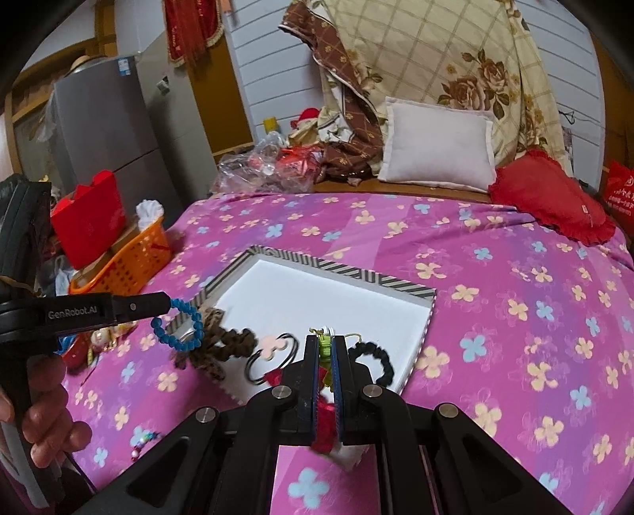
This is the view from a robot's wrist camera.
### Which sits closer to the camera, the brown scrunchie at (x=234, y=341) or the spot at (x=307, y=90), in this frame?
The brown scrunchie at (x=234, y=341).

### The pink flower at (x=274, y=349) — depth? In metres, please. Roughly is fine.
Approx. 0.30m.

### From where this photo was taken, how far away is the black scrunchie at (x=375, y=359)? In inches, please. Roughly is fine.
Approx. 10in.

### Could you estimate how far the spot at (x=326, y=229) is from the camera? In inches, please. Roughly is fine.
Approx. 20in.

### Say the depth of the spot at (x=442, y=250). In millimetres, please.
Approx. 388mm.

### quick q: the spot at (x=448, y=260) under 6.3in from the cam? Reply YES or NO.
NO.

